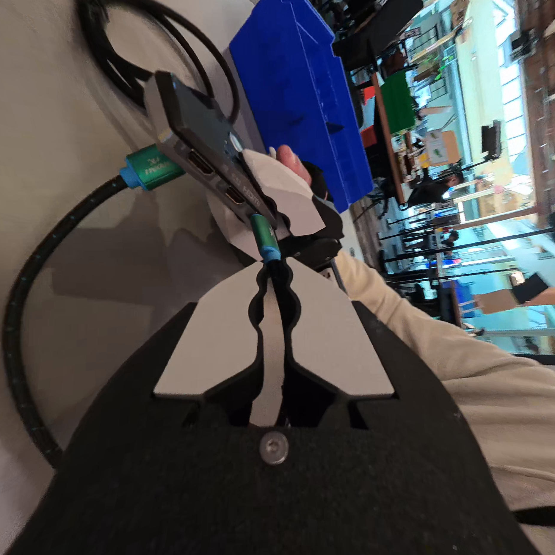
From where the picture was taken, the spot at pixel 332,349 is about 8 centimetres away.
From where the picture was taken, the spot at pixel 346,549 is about 4 centimetres away.
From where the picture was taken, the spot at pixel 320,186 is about 19 centimetres away.
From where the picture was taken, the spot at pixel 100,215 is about 18 centimetres away.
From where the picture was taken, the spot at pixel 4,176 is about 14 centimetres away.
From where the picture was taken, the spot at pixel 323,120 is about 31 centimetres away.
